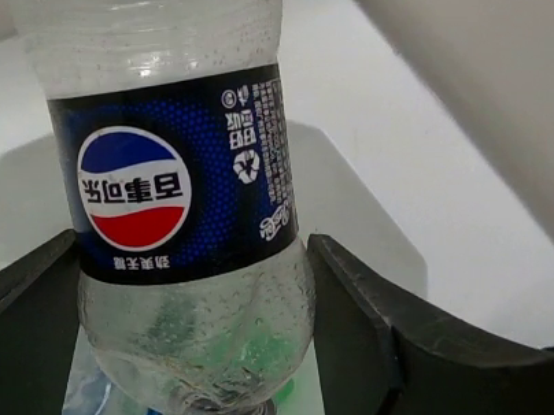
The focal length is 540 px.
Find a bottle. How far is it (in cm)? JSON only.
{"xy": [146, 0], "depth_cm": 10.9}
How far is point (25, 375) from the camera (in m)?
0.102
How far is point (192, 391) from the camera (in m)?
0.124
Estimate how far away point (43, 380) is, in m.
0.112
